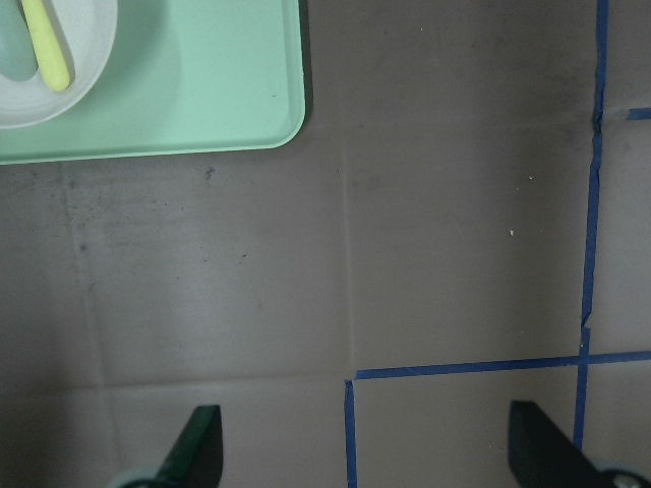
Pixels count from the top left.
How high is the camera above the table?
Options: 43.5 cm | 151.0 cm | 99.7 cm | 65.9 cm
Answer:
43.5 cm
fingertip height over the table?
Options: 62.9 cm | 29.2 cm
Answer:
29.2 cm
